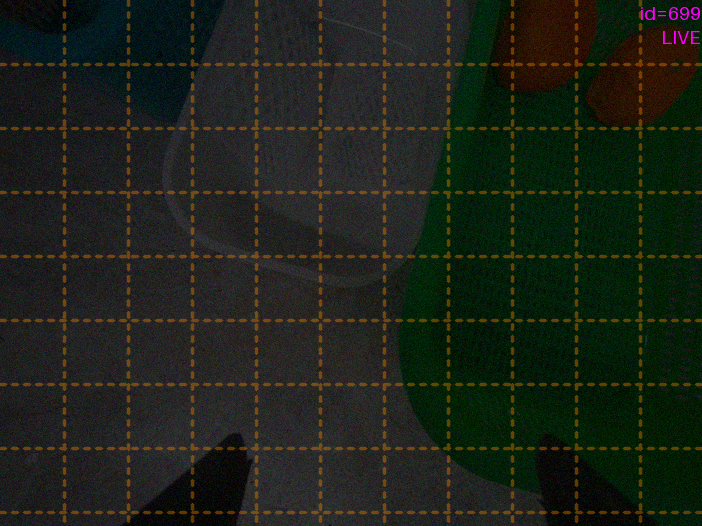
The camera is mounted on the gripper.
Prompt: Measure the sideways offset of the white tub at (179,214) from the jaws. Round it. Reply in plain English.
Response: 13 cm left, roughly.

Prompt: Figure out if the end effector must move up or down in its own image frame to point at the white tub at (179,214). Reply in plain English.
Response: Up, toward the white tub at (179,214).

